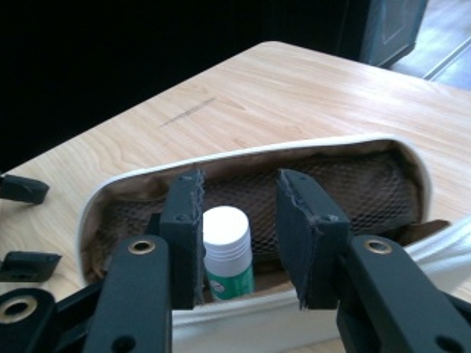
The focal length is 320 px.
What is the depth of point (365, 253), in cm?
6.8
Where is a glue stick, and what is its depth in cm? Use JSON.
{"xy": [227, 224], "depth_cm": 14.5}
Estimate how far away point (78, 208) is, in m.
0.313
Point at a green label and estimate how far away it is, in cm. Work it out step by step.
Pixel: (228, 287)
Edge pixels: (209, 286), (253, 281)
Size in the image = sqrt((253 - 209)^2 + (286 - 281)^2) = 44 px
Physical size ≈ 2.2 cm
Distance = focal length * physical size / size in the image = 320 * 2.2 / 44 = 16.0 cm
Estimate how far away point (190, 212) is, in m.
0.078
